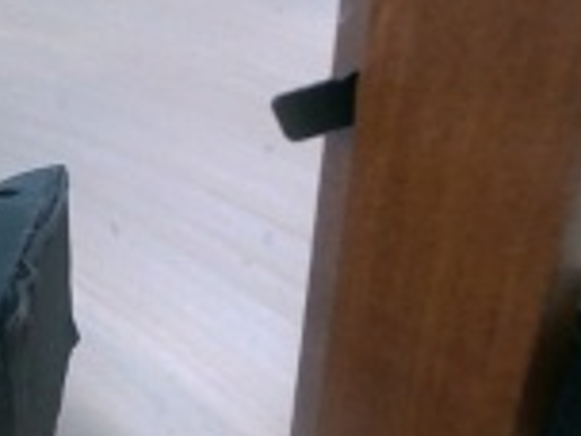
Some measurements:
Input: Does the point at column 319, row 40 sit beyond the 20 cm mark from the camera?
Output: No.
Input: Locate the small dark clip with one point. If it isn't there, say "unknown".
Output: column 319, row 109
